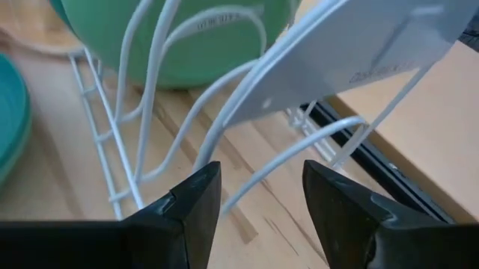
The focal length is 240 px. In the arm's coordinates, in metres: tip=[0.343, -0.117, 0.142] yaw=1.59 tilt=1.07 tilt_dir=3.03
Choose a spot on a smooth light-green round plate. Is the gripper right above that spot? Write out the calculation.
Smooth light-green round plate: at (221, 47)
Going straight down, the gripper lands at: (212, 257)
Error right in the picture ~ -0.017 m (as if seen from straight overhead; perspective puts the point's pixel right of the landing spot)
Error up in the picture ~ 0.195 m
Picture right, in the arm's axes = (cos(yaw), sin(yaw)) = (cos(1.59), sin(1.59)) = (-0.019, 1.000)
Picture up, in the arm's axes = (-sin(yaw), cos(yaw)) = (-1.000, -0.019)
Move = error right * picture right + error up * picture up = -0.017 * (-0.019, 1.000) + 0.195 * (-1.000, -0.019) = (-0.195, -0.021) m
New position = tip + move = (0.343, -0.117) + (-0.195, -0.021) = (0.148, -0.138) m
Distance to move = sqrt((-0.195)**2 + (-0.021)**2) = 0.196 m
Lined up (within 0.02 m)? 0.196 >= 0.02, so no
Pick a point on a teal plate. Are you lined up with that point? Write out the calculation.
Teal plate: at (16, 113)
Going straight down, the gripper lands at: (212, 257)
Error right in the picture ~ -0.188 m
Error up in the picture ~ 0.095 m
Picture right, in the arm's axes = (cos(yaw), sin(yaw)) = (cos(1.59), sin(1.59)) = (-0.019, 1.000)
Picture up, in the arm's axes = (-sin(yaw), cos(yaw)) = (-1.000, -0.019)
Move = error right * picture right + error up * picture up = -0.188 * (-0.019, 1.000) + 0.095 * (-1.000, -0.019) = (-0.091, -0.190) m
New position = tip + move = (0.343, -0.117) + (-0.091, -0.190) = (0.252, -0.307) m
Distance to move = sqrt((-0.091)**2 + (-0.190)**2) = 0.211 m
Lined up (within 0.02 m)? 0.211 >= 0.02, so no
